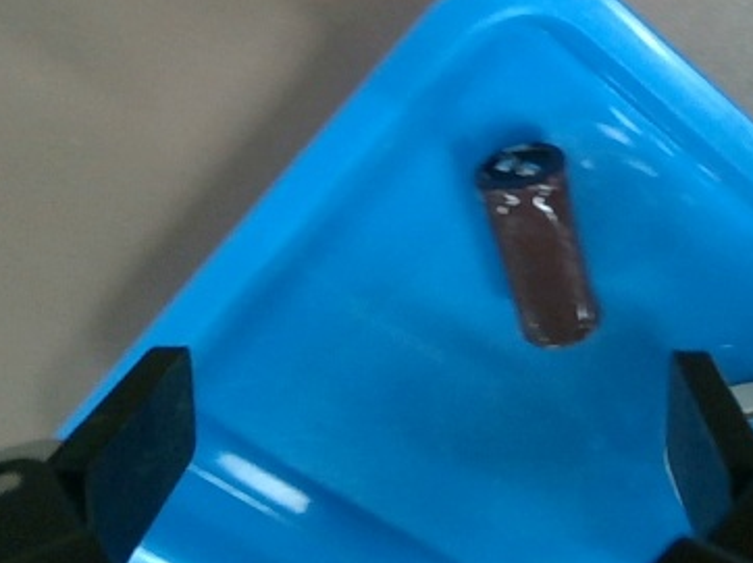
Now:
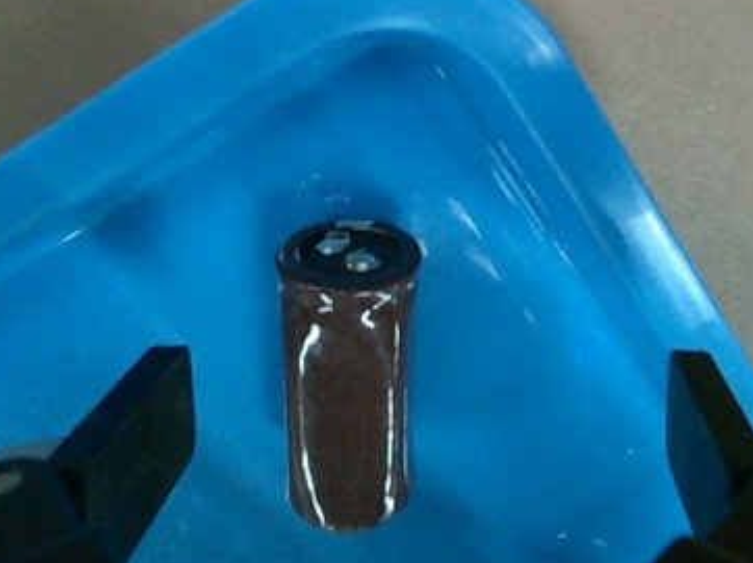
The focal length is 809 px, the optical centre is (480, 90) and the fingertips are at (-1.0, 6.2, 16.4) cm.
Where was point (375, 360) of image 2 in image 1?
[553, 229]
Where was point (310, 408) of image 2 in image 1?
[517, 267]
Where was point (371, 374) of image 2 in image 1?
[552, 239]
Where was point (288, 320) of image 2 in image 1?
[490, 216]
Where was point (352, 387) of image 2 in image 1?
[541, 249]
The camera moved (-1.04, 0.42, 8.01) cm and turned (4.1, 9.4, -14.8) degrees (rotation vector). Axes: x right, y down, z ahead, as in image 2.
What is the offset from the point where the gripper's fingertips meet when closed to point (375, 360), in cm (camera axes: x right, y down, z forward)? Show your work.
Match in image 1: (553, 229)
Lens distortion: small
Corrected for the turn = (553, 229) rotated by (-4.1, -9.4, 14.8) degrees = (375, 286)
Disparity in y = 286 - 360 = -74 px
Pixels from centre = 286 - 90 = 196 px
Depth = (focal length * move down - pixels from centre * move ahead) / disparity = (809 * 0.42 - 196 * 8.01) / (-74) = (339.78 - 1569.96) / (-74) = -1230.18 / (-74) = 16.6 cm
Right of the camera = (x - centre x) * depth / focal length = (375 - 480) * 16.6 / 809 = -2.2 cm
Down from the camera = (y - centre y) * depth / focal length = (360 - 90) * 16.6 / 809 = 5.5 cm
Offset = (right, down, depth) - fingertips = (-2.2, 5.5, 16.6) - (-1.0, 6.2, 16.4) = (-1.2, -0.7, 0.2) cm
Would the fingertips close on that exact spot? yes
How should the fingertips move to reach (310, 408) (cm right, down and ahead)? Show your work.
Match in image 1: (517, 267)
Lens distortion: small
Corrected for the turn = (517, 267) rotated by (-4.1, -9.4, 14.8) degrees = (329, 317)
Disparity in y = 317 - 408 = -91 px
Pixels from centre = 317 - 90 = 227 px
Depth = (focal length * move down - pixels from centre * move ahead) / disparity = (809 * 0.42 - 227 * 8.01) / (-91) = (339.78 - 1818.27) / (-91) = -1478.49 / (-91) = 16.2 cm
Right of the camera = (x - centre x) * depth / focal length = (310 - 480) * 16.2 / 809 = -3.4 cm
Down from the camera = (y - centre y) * depth / focal length = (408 - 90) * 16.2 / 809 = 6.4 cm
Offset = (right, down, depth) - fingertips = (-3.4, 6.4, 16.2) - (-1.0, 6.2, 16.4) = (-2.4, 0.2, -0.2) cm
Would the fingertips close on that exact spot? maybe
